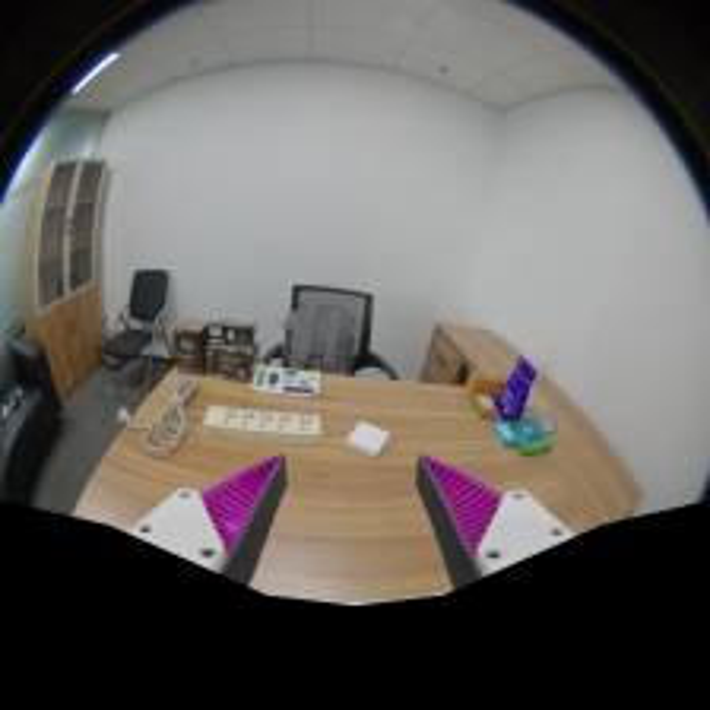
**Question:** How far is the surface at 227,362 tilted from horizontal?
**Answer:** approximately 88°

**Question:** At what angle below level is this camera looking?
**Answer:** approximately 25°

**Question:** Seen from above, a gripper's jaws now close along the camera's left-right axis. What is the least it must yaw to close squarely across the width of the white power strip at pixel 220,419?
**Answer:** approximately 77°

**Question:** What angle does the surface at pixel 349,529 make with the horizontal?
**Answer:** approximately 0°

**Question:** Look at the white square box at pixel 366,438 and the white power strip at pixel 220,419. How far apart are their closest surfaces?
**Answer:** approximately 2.2 in

